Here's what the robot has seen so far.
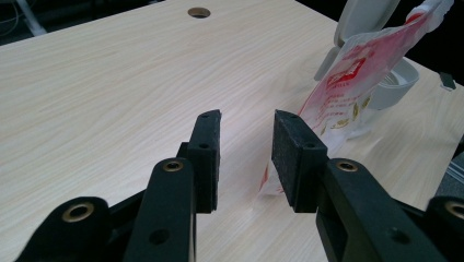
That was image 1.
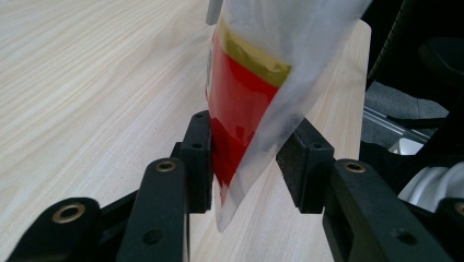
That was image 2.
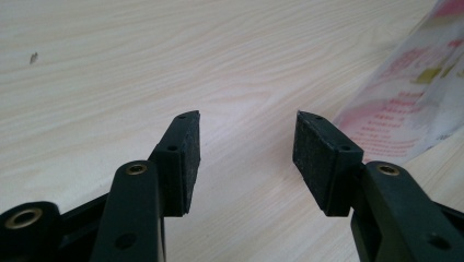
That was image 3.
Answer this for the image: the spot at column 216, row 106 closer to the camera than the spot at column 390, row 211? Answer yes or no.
No

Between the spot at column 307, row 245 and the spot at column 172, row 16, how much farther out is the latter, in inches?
5 inches

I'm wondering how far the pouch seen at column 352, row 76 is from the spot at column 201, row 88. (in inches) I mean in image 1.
10 inches

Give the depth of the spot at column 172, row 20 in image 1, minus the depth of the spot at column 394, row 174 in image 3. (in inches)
16 inches

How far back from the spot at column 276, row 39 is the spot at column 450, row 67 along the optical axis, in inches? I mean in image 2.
9 inches

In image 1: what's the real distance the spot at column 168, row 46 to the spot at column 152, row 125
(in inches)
7 inches

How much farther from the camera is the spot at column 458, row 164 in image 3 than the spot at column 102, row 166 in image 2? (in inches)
2 inches

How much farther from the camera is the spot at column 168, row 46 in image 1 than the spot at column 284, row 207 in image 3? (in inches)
9 inches

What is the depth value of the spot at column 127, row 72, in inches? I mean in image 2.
10 inches

